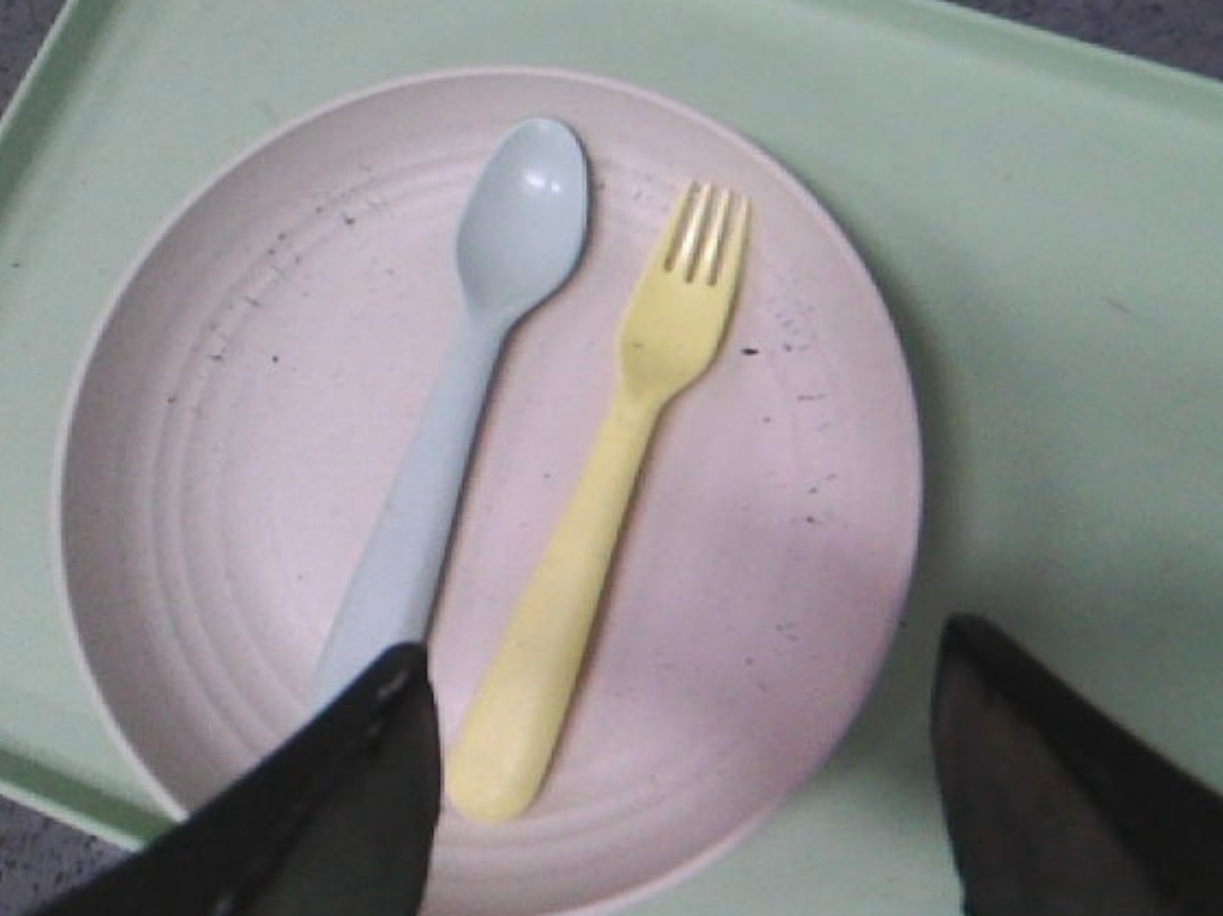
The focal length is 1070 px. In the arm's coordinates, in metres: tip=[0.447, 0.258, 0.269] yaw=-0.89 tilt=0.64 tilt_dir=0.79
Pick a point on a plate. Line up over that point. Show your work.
Plate: at (792, 467)
Spot straight below the gripper: (750, 714)
Gap right in the image ≈ 0.012 m
Gap up in the image ≈ 0.058 m
Image right, in the arm's axes = (cos(yaw), sin(yaw)) = (cos(-0.89), sin(-0.89)) = (0.629, -0.777)
Image up, in the arm's axes = (-sin(yaw), cos(yaw)) = (0.777, 0.629)
Move = gap right · image right + gap up · image up = 0.012 · (0.629, -0.777) + 0.058 · (0.777, 0.629) = (0.053, 0.027) m
Goal = tip + move = (0.447, 0.258) + (0.053, 0.027) = (0.500, 0.285) m
Distance to move = √(0.053² + 0.027²) = 0.059 m
Lined up before moving (within 0.02 m)? 0.059 ≥ 0.02, so no
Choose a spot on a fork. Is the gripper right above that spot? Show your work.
Fork: at (607, 487)
Spot straight below the gripper: (750, 714)
Gap right in the image ≈ -0.033 m
Gap up in the image ≈ 0.053 m
Image right, in the arm's axes = (cos(yaw), sin(yaw)) = (cos(-0.89), sin(-0.89)) = (0.629, -0.777)
Image up, in the arm's axes = (-sin(yaw), cos(yaw)) = (0.777, 0.629)
Move = gap right · image right + gap up · image up = -0.033 · (0.629, -0.777) + 0.053 · (0.777, 0.629) = (0.020, 0.059) m
Goal = tip + move = (0.447, 0.258) + (0.020, 0.059) = (0.467, 0.317) m
Distance to move = √(0.020² + 0.059²) = 0.062 m
Lined up (within 0.02 m)? 0.062 ≥ 0.02, so no
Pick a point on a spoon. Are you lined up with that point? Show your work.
Spoon: at (454, 402)
Spot straight below the gripper: (750, 714)
Gap right in the image ≈ -0.068 m
Gap up in the image ≈ 0.075 m
Image right, in the arm's axes = (cos(yaw), sin(yaw)) = (cos(-0.89), sin(-0.89)) = (0.629, -0.777)
Image up, in the arm's axes = (-sin(yaw), cos(yaw)) = (0.777, 0.629)
Move = gap right · image right + gap up · image up = -0.068 · (0.629, -0.777) + 0.075 · (0.777, 0.629) = (0.016, 0.100) m
Goal = tip + move = (0.447, 0.258) + (0.016, 0.100) = (0.463, 0.358) m
Distance to move = √(0.016² + 0.100²) = 0.101 m
Lined up (within 0.02 m)? 0.101 ≥ 0.02, so no
